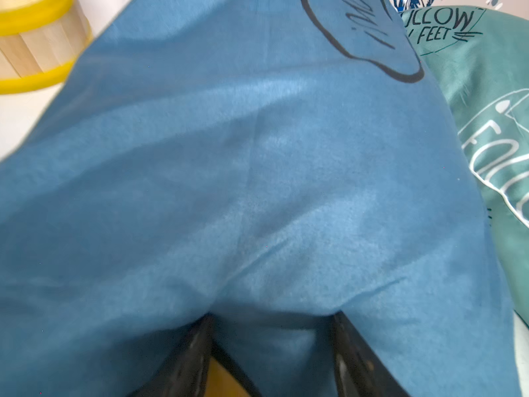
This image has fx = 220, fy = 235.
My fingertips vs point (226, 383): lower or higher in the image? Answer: higher
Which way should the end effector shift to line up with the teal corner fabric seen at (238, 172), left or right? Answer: left
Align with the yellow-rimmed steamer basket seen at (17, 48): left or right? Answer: left
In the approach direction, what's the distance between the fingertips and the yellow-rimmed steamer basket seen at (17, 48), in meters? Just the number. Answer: 0.175
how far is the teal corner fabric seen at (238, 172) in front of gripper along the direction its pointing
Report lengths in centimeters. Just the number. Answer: 1.8
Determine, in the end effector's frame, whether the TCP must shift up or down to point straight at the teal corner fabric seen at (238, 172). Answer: up
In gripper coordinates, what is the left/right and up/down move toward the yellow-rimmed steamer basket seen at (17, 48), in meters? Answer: left 0.229, up 0.108
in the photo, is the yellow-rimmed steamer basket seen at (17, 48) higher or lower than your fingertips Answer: higher
